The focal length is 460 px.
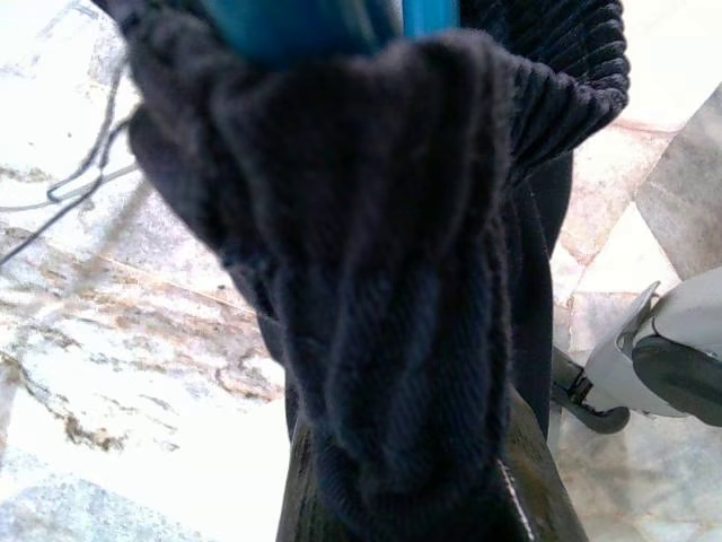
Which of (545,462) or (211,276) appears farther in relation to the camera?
(211,276)

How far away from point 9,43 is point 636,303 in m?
1.227

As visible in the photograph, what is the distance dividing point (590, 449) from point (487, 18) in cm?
71.5

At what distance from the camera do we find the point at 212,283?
766 millimetres

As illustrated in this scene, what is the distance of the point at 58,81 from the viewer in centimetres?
90.8

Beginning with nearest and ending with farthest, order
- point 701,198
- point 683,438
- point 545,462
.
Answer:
point 545,462
point 683,438
point 701,198

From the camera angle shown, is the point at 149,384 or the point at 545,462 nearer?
the point at 545,462

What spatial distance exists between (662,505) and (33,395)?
970mm

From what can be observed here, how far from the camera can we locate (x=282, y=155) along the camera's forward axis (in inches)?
2.47

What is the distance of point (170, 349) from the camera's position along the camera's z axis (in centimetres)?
73.7

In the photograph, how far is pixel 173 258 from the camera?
2.565 ft

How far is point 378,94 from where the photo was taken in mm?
62

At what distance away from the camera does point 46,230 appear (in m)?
0.807

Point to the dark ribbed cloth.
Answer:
[382,282]

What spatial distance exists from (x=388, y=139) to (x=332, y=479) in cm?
4.7

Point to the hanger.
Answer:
(306,22)

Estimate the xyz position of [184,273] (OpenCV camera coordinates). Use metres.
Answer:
(-0.307, 0.005, 0.773)

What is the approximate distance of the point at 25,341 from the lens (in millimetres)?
750

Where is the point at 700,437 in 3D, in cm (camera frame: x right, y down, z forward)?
(49.4, 24.6, 67.4)
